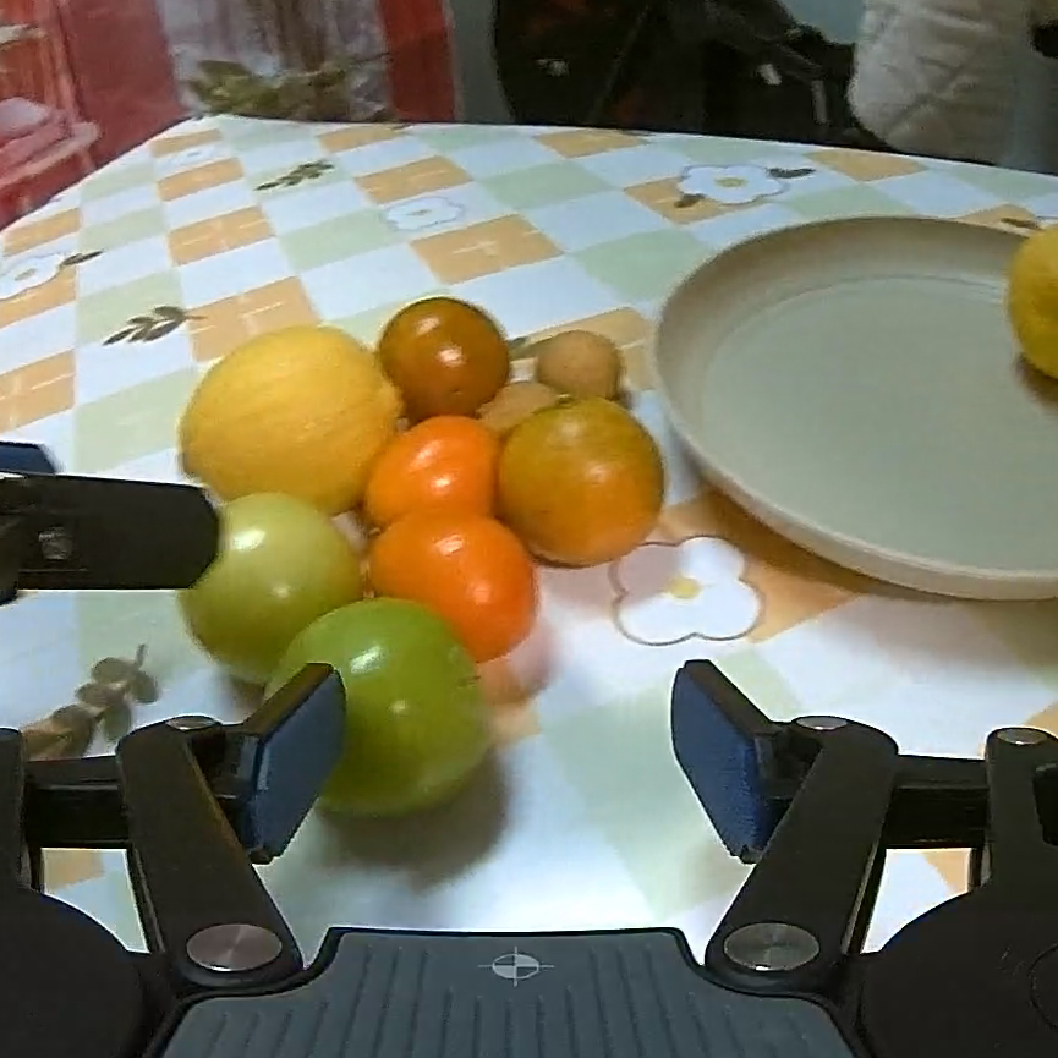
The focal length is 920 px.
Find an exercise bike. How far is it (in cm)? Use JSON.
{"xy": [631, 16], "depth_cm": 115.8}
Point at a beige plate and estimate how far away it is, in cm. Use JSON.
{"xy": [842, 376], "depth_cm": 28.6}
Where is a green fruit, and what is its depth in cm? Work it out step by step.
Position in the image: (414, 707)
Edge pixels: (341, 608), (429, 805)
Span in pixels = sqrt((429 - 341)^2 + (805 - 608)^2) = 216 px
Actual span: about 4.3 cm
Distance = focal length * actual span / span in pixels = 920 * 4.3 / 216 = 18.3 cm
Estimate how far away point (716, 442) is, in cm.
26.3
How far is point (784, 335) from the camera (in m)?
0.304
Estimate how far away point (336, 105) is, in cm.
110.0
